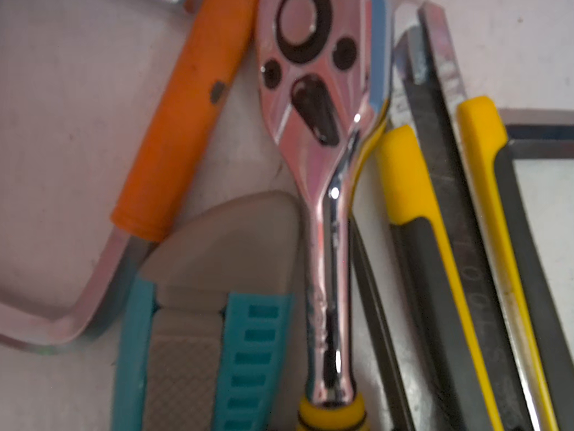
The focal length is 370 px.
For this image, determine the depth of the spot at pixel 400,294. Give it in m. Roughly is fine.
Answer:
Approximately 0.09 m.
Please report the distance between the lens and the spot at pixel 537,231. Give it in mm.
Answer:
Approximately 93 mm.
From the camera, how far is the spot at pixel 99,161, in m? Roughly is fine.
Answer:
Approximately 0.09 m.
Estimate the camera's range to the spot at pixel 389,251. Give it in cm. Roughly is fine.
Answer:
Approximately 9 cm.
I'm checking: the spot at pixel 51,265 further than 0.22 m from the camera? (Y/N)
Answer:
N.
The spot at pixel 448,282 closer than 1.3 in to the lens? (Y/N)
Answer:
N.
